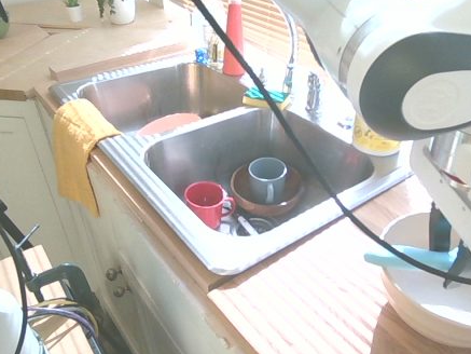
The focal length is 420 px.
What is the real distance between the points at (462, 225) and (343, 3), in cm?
24.0
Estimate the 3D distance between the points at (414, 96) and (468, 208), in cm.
16.9
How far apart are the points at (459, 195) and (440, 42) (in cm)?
19.0
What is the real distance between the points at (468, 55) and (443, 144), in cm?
11.7
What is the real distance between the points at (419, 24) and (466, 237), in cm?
22.9
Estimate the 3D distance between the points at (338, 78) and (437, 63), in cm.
8.9
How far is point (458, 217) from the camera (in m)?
0.42
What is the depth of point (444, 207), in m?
0.45
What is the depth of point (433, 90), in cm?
28.8
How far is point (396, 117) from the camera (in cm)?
30.1
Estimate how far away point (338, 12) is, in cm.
36.3
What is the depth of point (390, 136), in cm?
32.2
